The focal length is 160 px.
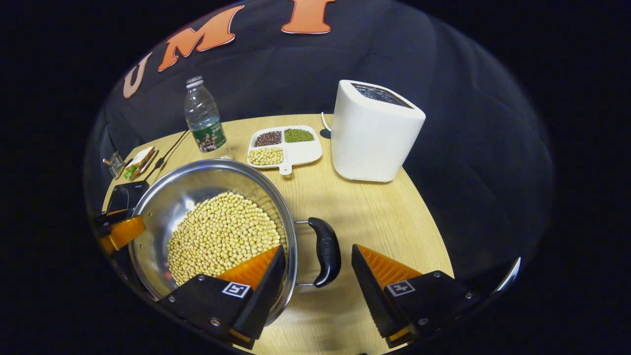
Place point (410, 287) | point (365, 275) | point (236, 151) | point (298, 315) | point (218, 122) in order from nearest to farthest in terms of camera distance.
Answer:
point (410, 287)
point (365, 275)
point (298, 315)
point (218, 122)
point (236, 151)

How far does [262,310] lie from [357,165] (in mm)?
242

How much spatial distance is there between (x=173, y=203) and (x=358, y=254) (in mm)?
268

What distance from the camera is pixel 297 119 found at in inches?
17.18

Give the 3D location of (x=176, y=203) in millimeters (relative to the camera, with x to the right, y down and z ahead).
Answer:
(-214, 19, 189)

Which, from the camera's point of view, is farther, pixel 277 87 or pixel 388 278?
pixel 277 87

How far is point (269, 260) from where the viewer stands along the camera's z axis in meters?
0.12

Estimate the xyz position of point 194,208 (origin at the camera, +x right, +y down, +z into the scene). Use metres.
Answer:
(-0.179, 0.027, 0.199)

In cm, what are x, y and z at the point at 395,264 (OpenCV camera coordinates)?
(6.1, 5.9, 9.7)

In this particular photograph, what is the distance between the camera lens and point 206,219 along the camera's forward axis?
19.0cm

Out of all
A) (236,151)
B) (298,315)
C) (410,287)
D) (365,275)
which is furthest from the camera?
(236,151)

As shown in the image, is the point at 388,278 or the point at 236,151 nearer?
the point at 388,278

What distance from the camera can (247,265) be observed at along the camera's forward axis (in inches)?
4.08

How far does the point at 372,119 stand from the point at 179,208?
0.32 meters

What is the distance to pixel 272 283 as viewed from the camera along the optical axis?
0.309ft

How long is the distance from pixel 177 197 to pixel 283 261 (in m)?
0.20

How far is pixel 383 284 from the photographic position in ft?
0.25

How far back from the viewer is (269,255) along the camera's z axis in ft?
0.40

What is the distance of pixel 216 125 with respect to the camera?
20.9cm

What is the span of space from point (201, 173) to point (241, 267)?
0.17m

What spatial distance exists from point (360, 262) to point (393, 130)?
0.622 feet

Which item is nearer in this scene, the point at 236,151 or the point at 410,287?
the point at 410,287

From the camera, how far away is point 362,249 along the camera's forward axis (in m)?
0.13
